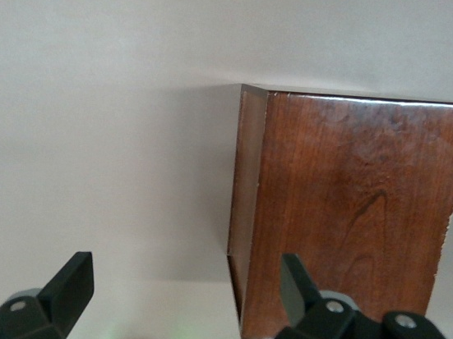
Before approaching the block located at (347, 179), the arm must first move 18.3 cm right and 0.6 cm up.
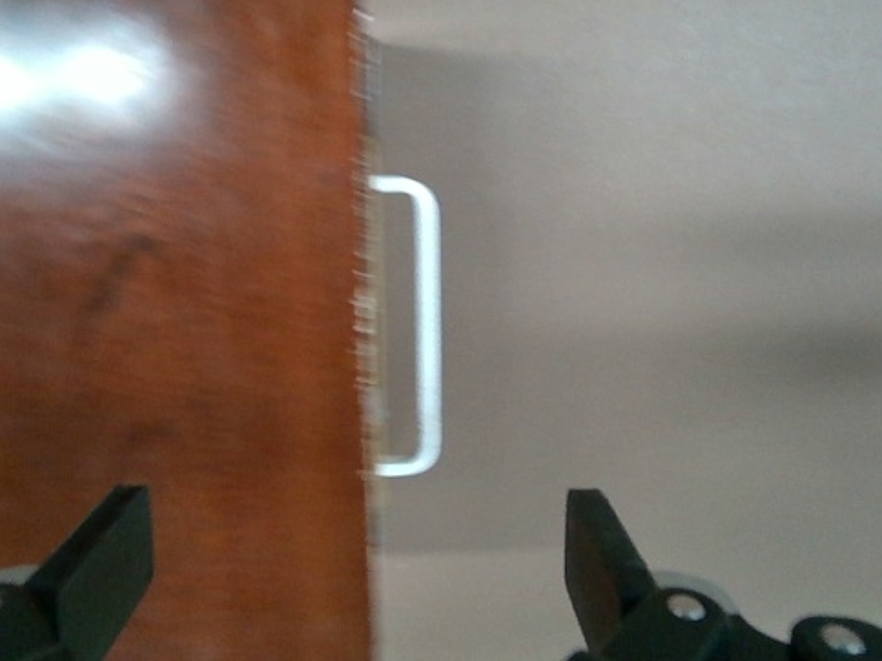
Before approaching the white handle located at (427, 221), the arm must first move 2.8 cm right and 6.0 cm up.
